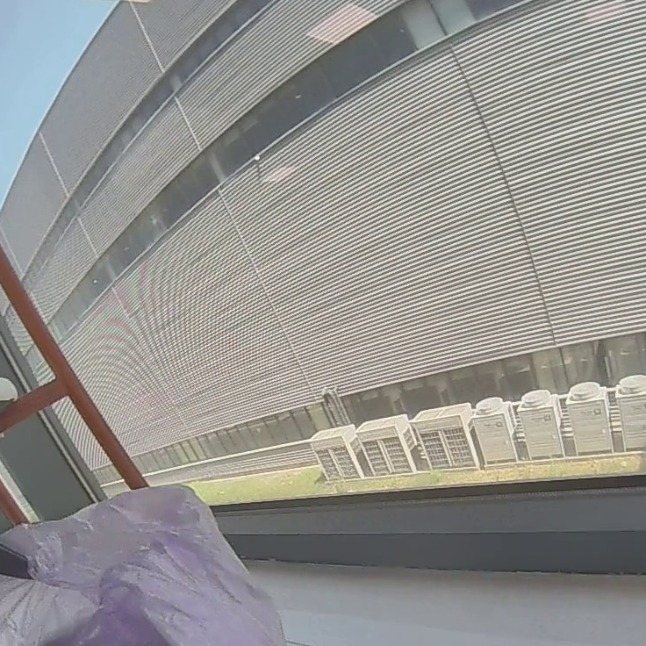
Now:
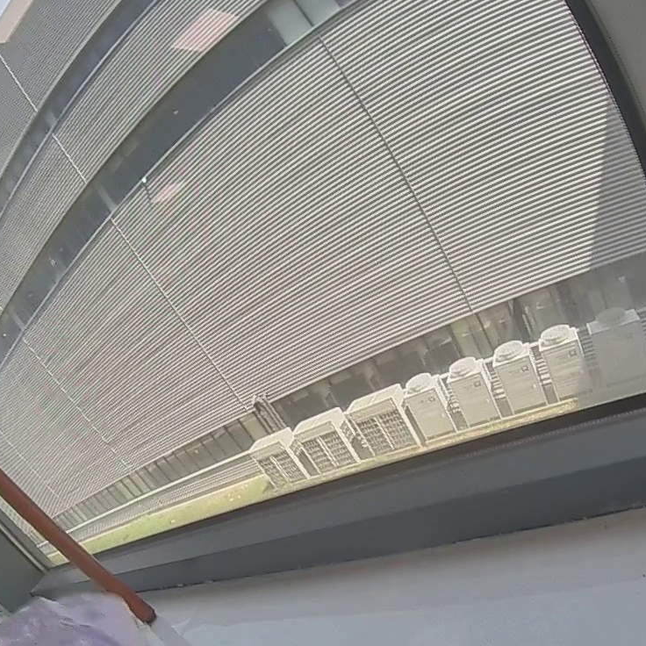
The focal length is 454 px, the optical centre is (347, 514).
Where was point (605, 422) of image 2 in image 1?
out of view
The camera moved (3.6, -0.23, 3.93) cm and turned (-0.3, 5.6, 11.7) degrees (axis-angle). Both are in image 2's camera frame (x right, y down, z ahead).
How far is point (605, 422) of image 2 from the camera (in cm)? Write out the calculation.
Match in image 1: out of view, so can't triangulate
Depth ~ 36.9 cm
